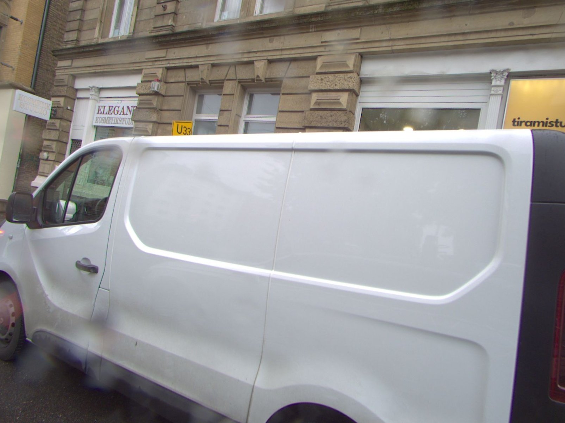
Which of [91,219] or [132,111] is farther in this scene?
[132,111]

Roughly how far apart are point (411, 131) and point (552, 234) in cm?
57

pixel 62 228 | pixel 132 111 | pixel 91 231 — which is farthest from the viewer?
pixel 132 111

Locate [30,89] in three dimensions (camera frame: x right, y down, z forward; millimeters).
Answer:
(-9668, -4537, 14076)

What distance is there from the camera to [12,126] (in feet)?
45.0

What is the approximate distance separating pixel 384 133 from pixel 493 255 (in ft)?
2.33

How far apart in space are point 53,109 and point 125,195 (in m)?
11.8

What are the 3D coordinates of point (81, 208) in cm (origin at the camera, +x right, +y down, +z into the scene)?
(-142, -2, 255)

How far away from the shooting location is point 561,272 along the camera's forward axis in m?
1.09

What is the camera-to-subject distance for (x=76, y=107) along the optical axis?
463 inches

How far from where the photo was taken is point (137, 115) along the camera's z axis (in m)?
9.49

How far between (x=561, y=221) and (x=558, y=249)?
0.32 ft

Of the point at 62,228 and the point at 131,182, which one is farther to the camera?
the point at 62,228

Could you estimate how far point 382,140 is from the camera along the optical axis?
133cm

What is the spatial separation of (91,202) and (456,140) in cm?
251

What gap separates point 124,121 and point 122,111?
0.28 m

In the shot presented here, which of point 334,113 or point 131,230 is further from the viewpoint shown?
point 131,230

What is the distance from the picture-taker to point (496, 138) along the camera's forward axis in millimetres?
1128

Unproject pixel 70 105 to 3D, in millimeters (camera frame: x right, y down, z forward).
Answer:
(-6784, -3252, 11612)

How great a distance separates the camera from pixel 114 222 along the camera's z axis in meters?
2.32

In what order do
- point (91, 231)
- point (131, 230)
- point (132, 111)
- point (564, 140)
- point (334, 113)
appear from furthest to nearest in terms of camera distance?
point (132, 111) → point (91, 231) → point (131, 230) → point (334, 113) → point (564, 140)

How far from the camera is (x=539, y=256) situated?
109cm

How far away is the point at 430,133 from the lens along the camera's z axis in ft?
4.08
